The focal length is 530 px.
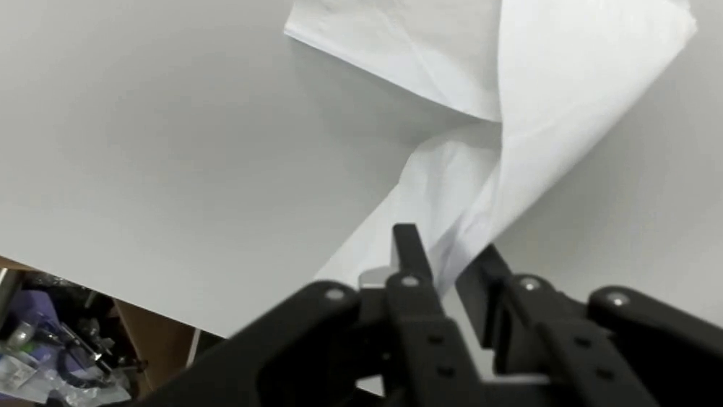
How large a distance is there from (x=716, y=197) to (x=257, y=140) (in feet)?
1.061

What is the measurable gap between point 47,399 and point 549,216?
1.191 metres

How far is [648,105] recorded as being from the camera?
32.8 centimetres

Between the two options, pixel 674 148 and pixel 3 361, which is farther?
pixel 3 361

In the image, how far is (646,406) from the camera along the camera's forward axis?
8.1 centimetres

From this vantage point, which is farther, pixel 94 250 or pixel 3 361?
pixel 3 361

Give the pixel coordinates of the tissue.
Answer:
(565, 70)

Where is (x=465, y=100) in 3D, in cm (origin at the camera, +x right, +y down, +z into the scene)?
(5.3, -5.3, 27.3)

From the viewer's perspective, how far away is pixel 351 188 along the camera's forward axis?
37.9 cm

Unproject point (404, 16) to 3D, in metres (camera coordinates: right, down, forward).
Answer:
(0.022, -0.096, 0.275)

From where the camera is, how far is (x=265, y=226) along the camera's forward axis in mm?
408

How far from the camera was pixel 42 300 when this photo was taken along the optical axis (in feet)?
3.222

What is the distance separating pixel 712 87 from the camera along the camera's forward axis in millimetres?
319

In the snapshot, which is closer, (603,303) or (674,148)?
(603,303)

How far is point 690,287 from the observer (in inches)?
18.12

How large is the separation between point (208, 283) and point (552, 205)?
11.38 inches

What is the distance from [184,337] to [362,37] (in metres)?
1.059

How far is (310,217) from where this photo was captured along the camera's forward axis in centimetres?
40.2
